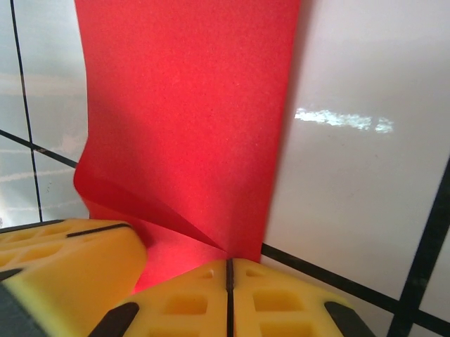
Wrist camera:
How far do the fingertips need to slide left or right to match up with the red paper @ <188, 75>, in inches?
left by 0.5 in
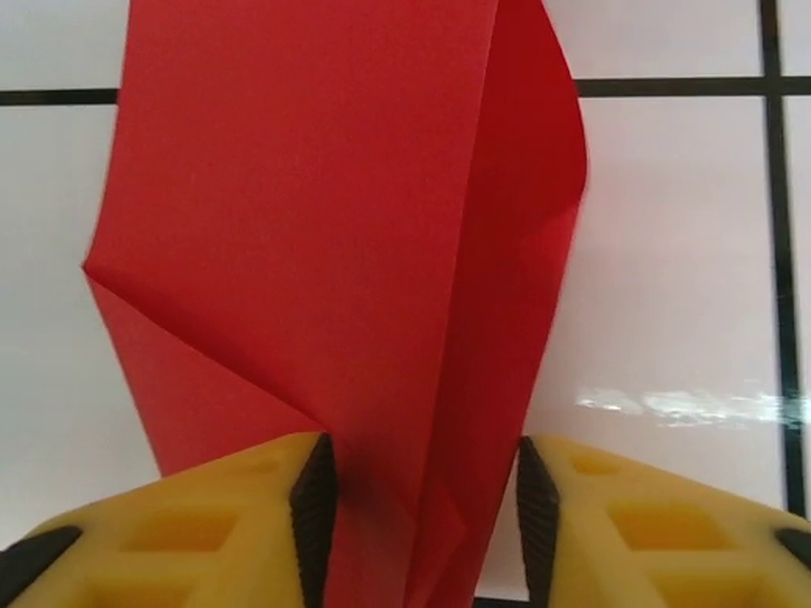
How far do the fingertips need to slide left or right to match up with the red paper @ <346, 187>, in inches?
left by 0.6 in
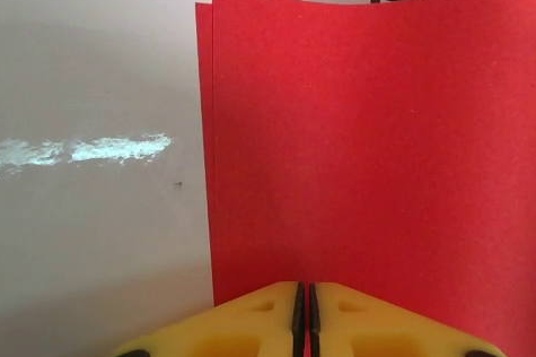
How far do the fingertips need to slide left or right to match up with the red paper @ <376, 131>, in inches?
right by 0.6 in
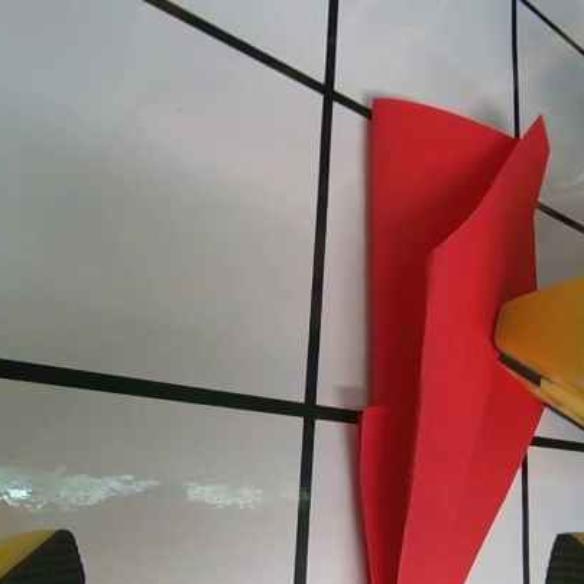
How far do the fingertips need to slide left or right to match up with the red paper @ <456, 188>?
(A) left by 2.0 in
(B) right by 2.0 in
B
